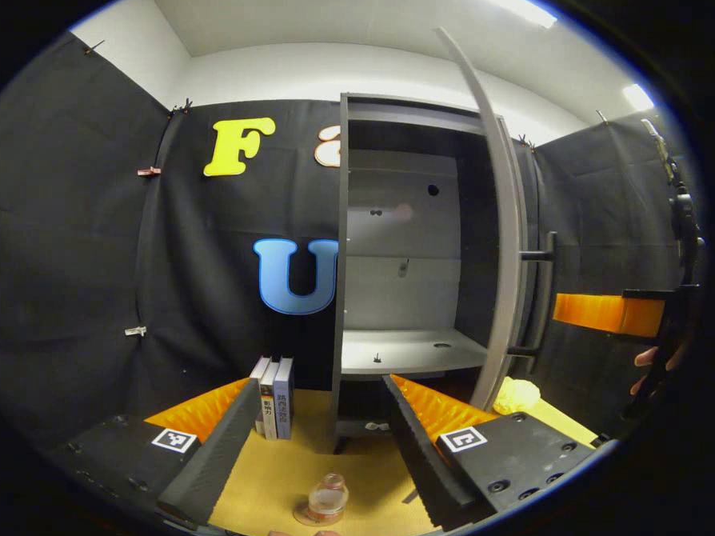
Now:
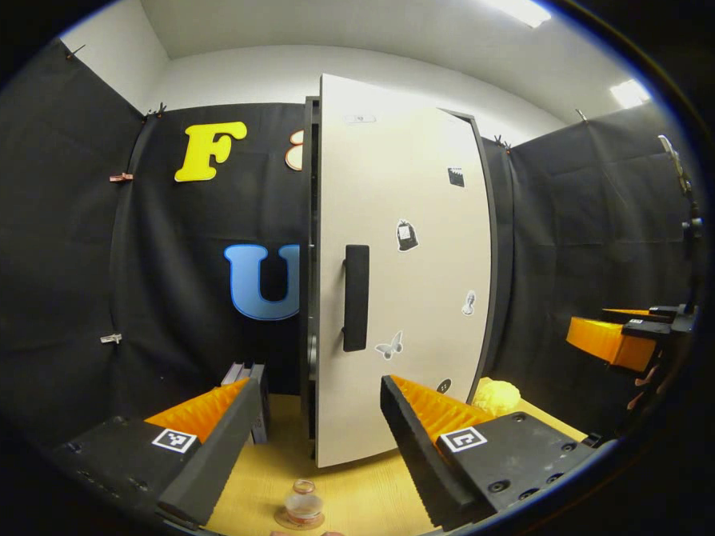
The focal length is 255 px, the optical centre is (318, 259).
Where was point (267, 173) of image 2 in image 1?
[296, 168]
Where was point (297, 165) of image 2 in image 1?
[327, 160]
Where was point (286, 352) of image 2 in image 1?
[318, 346]
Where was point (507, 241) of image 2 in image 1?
[532, 240]
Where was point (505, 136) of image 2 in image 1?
[529, 135]
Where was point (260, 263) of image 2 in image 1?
[289, 257]
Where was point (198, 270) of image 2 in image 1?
[227, 264]
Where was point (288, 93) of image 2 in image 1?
[314, 90]
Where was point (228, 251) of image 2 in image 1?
[257, 245]
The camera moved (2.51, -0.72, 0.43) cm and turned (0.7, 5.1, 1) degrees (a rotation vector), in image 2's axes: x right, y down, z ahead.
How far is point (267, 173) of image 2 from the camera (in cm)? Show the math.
Match in image 1: (296, 168)
Lens distortion: too large to triangulate
Depth by eye ~ 89.3 cm
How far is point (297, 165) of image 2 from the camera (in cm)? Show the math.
Match in image 1: (327, 160)
Lens distortion: too large to triangulate
Depth by eye ~ 90.7 cm
